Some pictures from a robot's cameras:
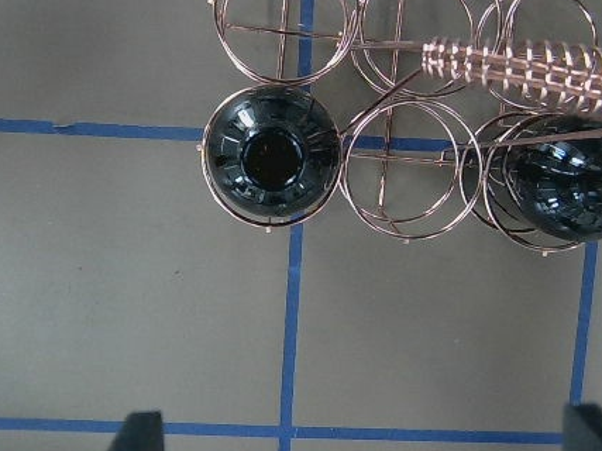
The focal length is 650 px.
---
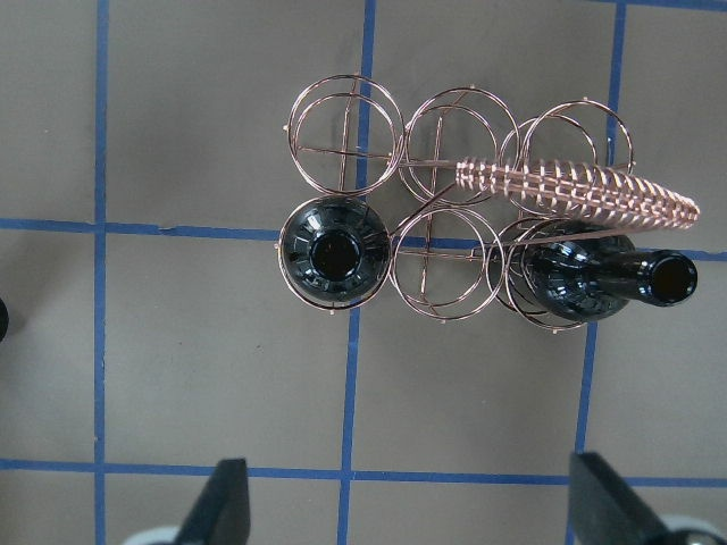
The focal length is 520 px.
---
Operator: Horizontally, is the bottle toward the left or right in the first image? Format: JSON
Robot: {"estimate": "right"}
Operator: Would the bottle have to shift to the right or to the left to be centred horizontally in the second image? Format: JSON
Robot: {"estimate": "left"}
